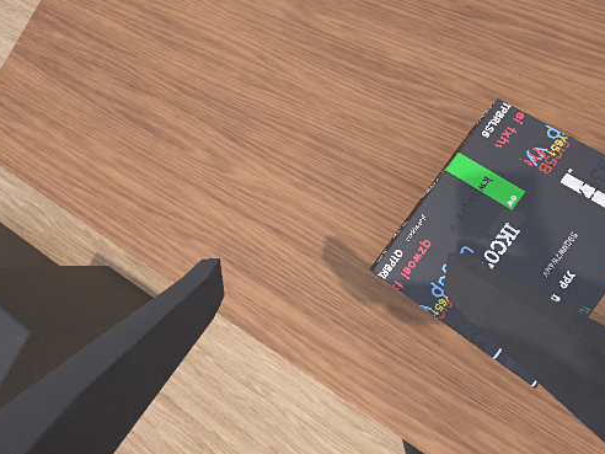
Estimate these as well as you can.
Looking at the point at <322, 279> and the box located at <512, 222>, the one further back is the point at <322, 279>.
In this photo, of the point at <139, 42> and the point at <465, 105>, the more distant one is the point at <139, 42>.
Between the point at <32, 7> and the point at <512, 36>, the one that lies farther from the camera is the point at <32, 7>.
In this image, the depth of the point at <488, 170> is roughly 0.184 m.
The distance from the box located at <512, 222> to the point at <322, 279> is 0.131 m.
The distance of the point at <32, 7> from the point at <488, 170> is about 2.183 m.
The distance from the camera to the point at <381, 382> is 0.226 m.
